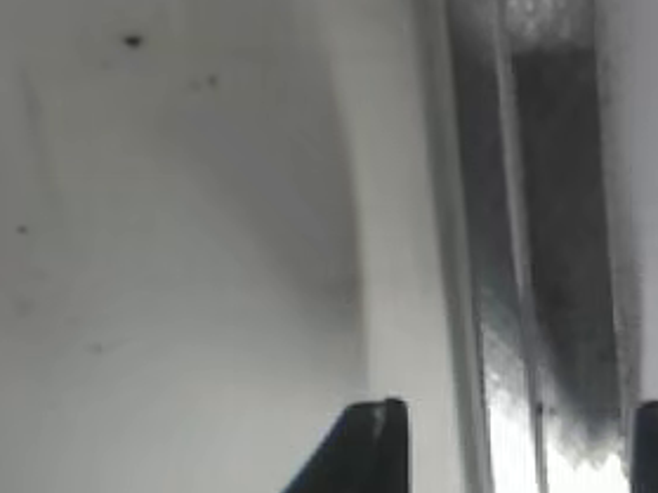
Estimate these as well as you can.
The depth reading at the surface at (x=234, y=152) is 11.9 cm.
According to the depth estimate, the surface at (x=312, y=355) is 12.8 cm from the camera.
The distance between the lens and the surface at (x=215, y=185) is 12.1 cm.
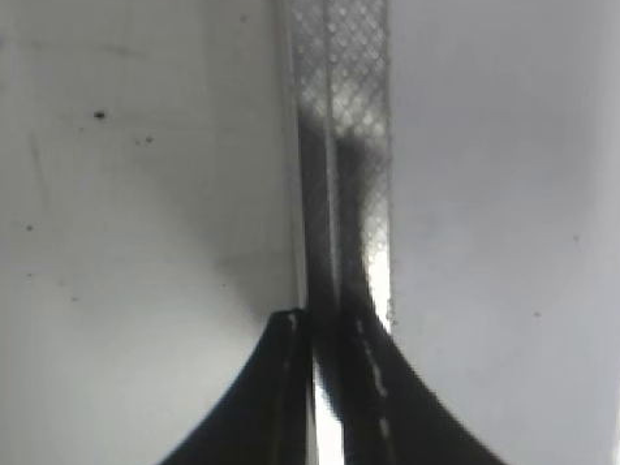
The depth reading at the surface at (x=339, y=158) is 10.3 cm.
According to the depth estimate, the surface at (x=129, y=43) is 10.0 cm from the camera.
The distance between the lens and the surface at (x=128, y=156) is 10.8 cm.
